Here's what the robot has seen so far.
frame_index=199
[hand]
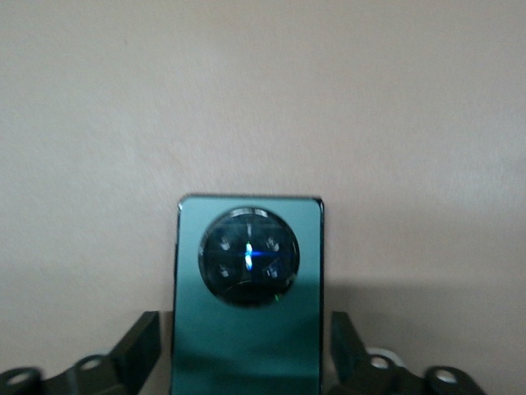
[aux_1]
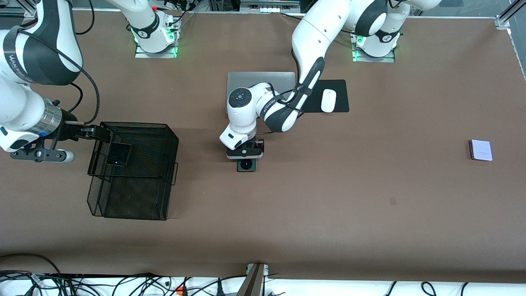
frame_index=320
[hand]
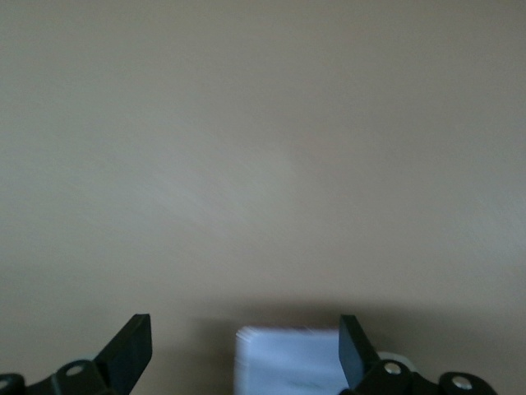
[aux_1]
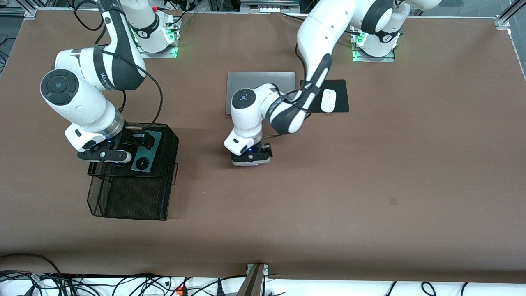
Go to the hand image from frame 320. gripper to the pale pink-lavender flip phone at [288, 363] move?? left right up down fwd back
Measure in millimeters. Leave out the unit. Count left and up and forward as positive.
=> [-23, -34, +18]
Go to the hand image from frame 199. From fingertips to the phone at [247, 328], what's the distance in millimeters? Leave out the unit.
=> 32
